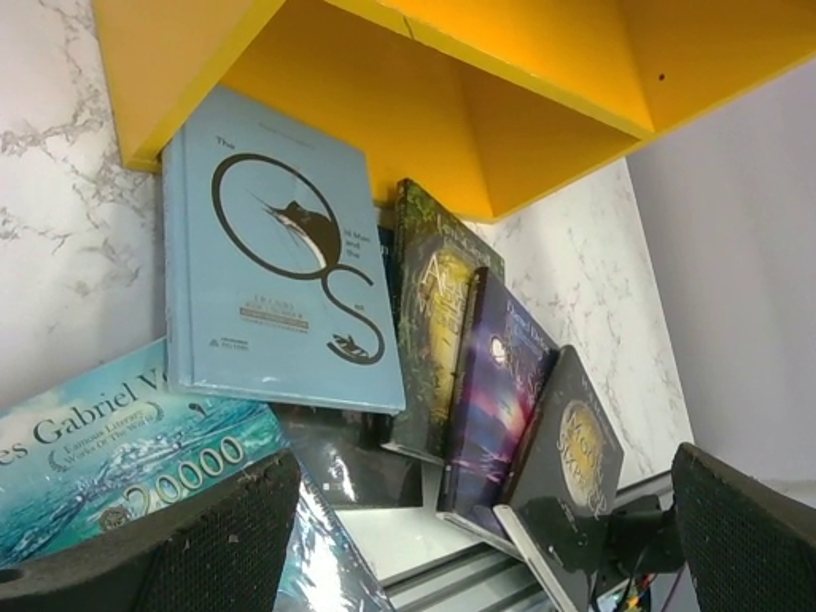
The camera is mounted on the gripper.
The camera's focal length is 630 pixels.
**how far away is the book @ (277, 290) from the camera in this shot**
14.6 inches

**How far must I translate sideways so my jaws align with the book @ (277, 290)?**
Left: 4.9 inches

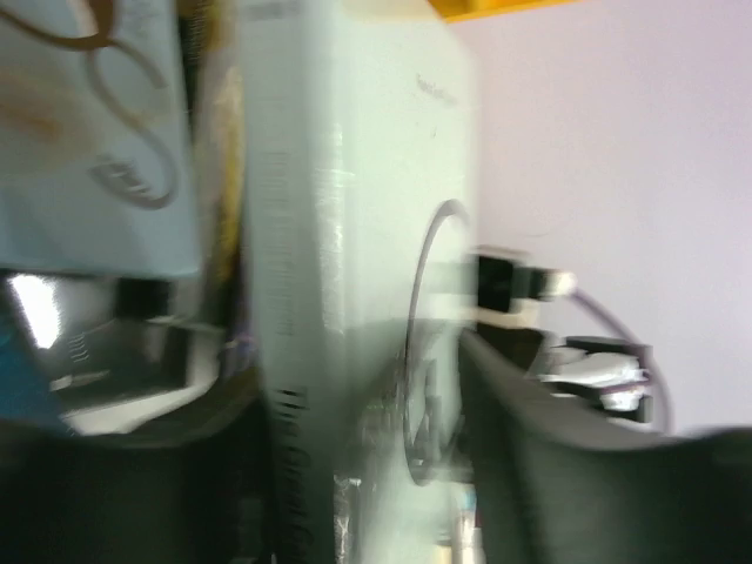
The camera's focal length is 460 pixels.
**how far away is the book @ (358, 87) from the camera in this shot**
3.6 inches

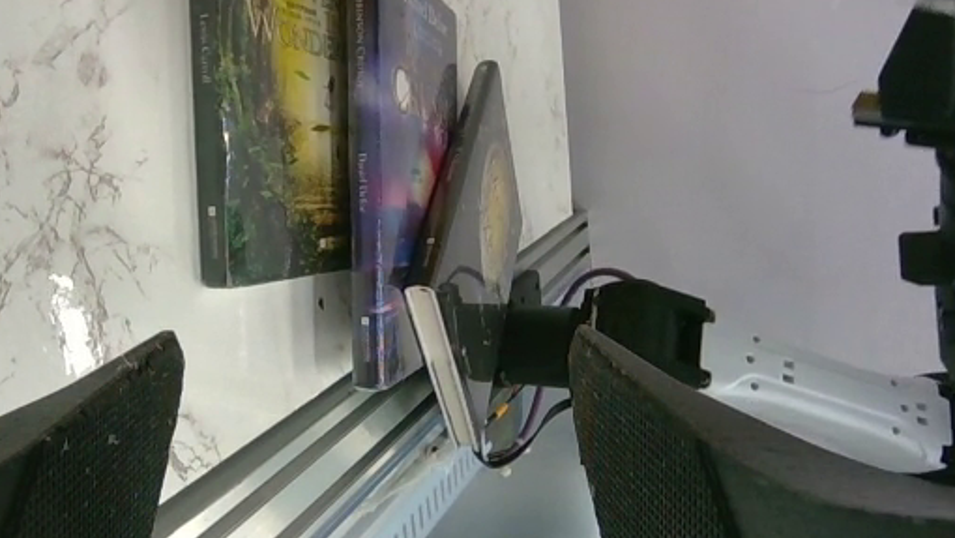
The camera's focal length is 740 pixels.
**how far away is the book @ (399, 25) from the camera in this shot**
14.6 inches

